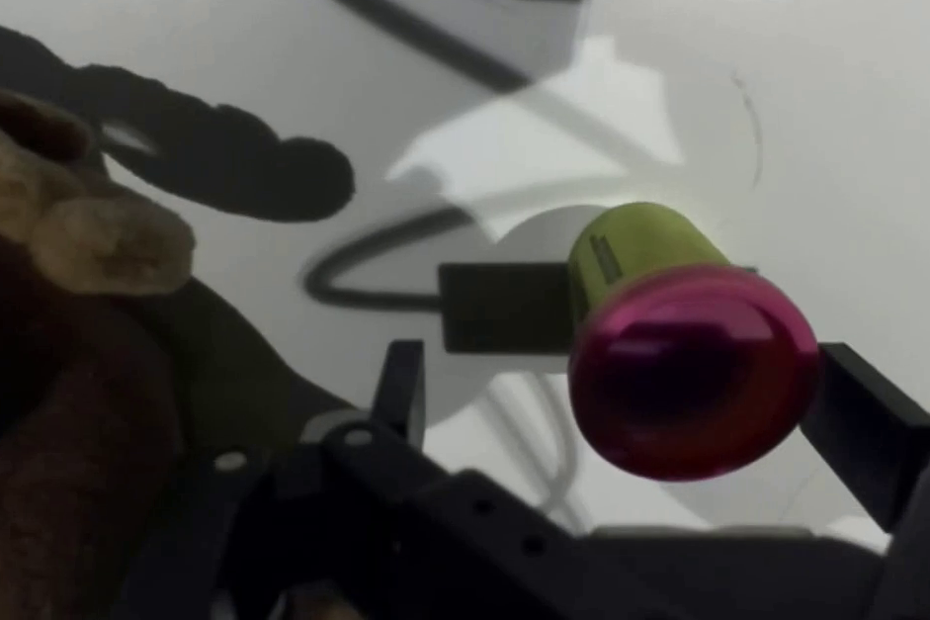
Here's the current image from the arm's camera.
I'm about to grab the pink lid. How wide is it, in centimetres?
=> 5.0 cm
